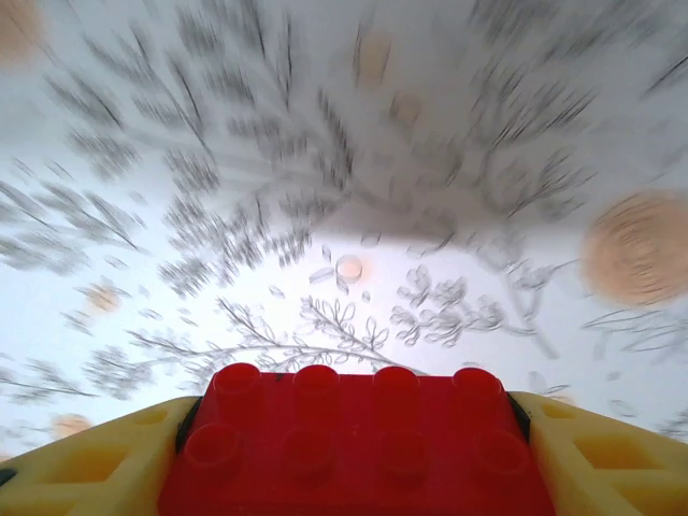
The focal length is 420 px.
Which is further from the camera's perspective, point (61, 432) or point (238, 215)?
point (61, 432)

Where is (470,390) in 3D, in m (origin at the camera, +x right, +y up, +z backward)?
(0.025, -0.027, -0.084)

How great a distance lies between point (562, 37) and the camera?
0.388ft

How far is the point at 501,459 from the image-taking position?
0.070 metres

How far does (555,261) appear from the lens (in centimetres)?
13.9

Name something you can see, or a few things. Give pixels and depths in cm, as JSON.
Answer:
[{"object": "red eight-stud brick", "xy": [355, 468], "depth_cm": 7.1}]

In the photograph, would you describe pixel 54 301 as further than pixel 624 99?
Yes

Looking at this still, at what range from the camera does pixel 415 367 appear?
15.7cm

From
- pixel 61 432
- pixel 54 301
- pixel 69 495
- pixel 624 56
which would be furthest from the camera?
pixel 61 432

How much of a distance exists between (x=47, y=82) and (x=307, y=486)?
0.148 metres

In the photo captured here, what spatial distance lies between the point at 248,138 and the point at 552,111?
0.094 metres

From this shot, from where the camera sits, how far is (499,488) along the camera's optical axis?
0.068 meters

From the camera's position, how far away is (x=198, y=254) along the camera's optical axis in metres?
0.150

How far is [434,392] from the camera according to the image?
0.085 m

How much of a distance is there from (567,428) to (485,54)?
0.102 metres

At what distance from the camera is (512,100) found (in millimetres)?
125

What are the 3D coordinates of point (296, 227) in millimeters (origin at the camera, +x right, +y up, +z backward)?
(-17, 10, -144)

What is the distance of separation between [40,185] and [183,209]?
0.053 m
